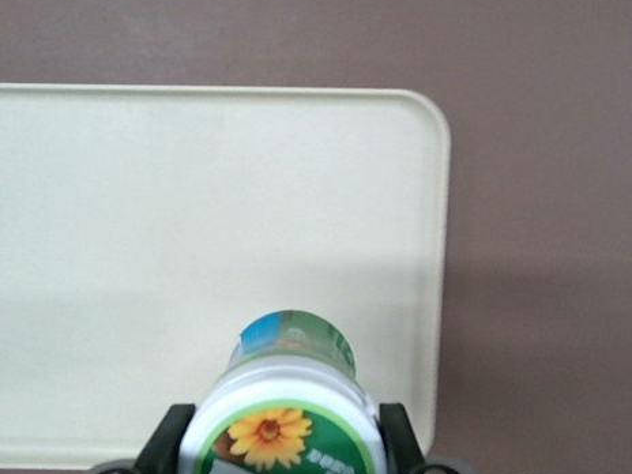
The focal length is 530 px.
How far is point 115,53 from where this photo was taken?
1.123 ft

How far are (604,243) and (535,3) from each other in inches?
6.52

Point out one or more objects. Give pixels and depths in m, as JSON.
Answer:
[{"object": "green gum", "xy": [283, 459], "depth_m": 0.129}]

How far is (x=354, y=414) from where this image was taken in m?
0.129

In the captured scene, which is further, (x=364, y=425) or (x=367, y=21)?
(x=367, y=21)

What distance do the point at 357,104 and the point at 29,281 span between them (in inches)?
10.08

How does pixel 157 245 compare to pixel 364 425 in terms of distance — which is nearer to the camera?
pixel 364 425

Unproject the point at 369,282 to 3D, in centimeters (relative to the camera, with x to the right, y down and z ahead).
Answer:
(3.7, 3.1, 36.1)

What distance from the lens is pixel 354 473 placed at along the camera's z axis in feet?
0.424

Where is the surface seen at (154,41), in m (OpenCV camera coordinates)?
(-0.104, -0.127, 0.341)

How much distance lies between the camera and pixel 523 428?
377 millimetres

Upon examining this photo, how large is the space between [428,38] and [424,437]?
0.275m

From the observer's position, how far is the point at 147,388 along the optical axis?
375 millimetres

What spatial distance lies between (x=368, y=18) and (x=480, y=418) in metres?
0.288

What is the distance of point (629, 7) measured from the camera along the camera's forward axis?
1.091ft

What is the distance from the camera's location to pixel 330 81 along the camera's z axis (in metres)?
0.342

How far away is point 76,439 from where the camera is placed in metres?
0.381
